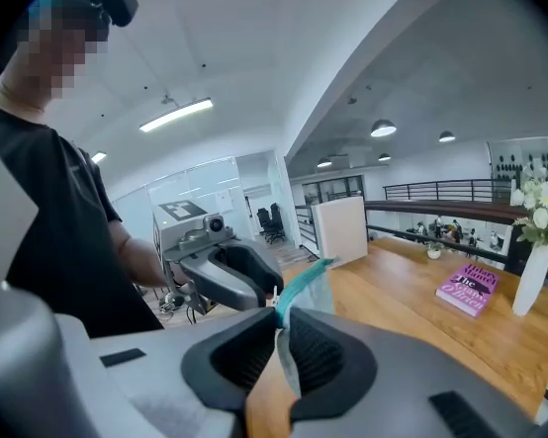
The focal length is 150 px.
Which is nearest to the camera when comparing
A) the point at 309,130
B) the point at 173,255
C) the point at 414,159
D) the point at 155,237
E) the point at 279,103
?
the point at 173,255

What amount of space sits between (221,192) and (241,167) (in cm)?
186.7

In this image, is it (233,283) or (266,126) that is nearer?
(233,283)

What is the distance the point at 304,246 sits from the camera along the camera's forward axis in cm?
326.3

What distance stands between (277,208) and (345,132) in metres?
3.29

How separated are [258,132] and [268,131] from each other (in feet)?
0.71

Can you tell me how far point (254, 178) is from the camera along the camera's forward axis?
4810 millimetres

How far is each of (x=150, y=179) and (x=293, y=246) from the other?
3681 mm

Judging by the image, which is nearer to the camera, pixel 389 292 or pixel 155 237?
pixel 155 237

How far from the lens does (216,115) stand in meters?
2.82

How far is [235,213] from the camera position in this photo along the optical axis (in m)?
3.18

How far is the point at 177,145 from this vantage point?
2862 mm

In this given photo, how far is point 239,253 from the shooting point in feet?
0.58

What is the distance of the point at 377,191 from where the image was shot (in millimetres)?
5602

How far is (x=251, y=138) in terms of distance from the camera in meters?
3.05

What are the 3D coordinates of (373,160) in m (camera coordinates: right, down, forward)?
(3.675, -2.279, 4.804)

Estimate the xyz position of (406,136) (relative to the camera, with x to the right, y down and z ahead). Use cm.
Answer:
(438.6, -293.4, 371.6)

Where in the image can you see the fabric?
(312,276)
